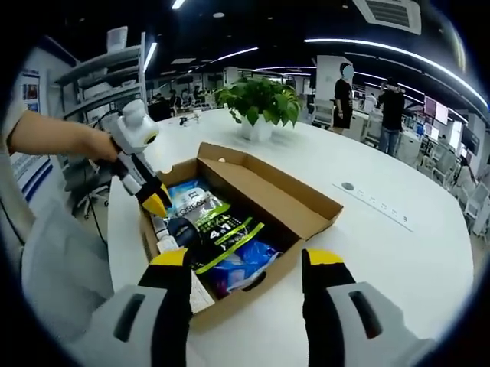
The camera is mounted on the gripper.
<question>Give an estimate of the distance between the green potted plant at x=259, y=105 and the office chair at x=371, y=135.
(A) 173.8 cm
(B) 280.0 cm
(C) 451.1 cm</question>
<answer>B</answer>
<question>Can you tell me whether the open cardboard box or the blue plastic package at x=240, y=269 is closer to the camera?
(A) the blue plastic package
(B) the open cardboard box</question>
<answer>A</answer>
